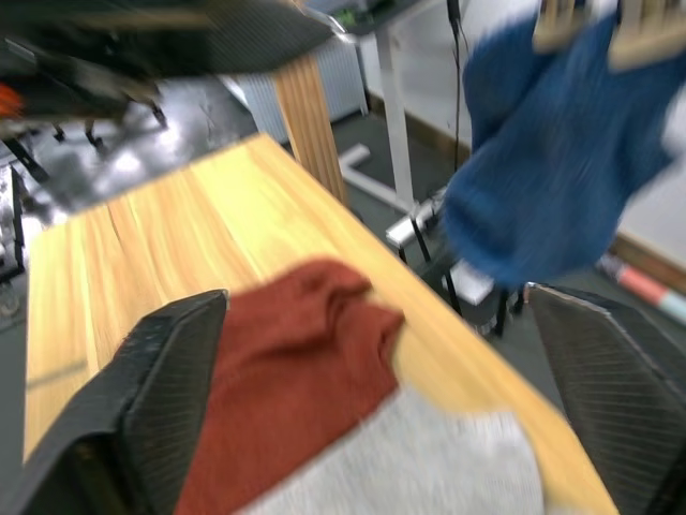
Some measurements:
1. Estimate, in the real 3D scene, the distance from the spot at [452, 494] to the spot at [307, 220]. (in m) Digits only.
0.250
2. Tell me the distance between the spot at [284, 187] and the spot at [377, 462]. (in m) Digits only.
0.283
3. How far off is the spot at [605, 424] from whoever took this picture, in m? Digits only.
0.074
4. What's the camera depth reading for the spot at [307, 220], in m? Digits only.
0.385
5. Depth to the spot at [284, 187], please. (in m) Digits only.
0.427
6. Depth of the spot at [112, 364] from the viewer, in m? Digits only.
0.068
